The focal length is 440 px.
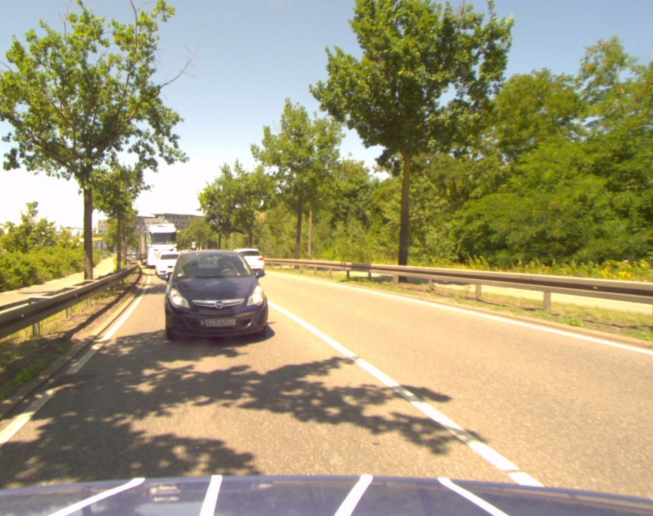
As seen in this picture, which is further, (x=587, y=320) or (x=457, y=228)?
(x=457, y=228)

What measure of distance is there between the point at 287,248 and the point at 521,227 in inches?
1194

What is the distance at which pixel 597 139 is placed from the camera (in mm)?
23909

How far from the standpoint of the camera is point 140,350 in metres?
6.66

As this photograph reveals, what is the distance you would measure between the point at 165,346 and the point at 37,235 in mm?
26226

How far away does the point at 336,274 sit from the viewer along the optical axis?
23.7m

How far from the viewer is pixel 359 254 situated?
33.7m

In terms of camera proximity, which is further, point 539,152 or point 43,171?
point 539,152

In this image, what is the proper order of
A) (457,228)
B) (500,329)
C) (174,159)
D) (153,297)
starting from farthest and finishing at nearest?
(457,228) > (174,159) > (153,297) > (500,329)

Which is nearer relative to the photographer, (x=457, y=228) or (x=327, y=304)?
(x=327, y=304)

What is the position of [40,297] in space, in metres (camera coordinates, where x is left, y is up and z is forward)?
(9.17, -1.28, 12.56)

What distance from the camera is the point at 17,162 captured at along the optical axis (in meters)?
11.1

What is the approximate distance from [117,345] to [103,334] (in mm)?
755

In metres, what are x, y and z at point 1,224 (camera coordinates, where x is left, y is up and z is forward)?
(21.40, 2.23, 25.24)

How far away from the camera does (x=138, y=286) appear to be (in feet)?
55.9

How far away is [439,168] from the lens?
34.9 metres

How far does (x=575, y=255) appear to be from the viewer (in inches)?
994

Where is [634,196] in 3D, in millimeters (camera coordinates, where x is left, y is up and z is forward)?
(-12355, 2567, 22325)

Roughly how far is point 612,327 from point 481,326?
1.93m

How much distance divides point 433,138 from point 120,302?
11028 millimetres

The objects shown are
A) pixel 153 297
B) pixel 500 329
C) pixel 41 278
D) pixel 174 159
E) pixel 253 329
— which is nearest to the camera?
pixel 253 329

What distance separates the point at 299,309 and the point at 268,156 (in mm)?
18293

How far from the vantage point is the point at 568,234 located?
21.7m
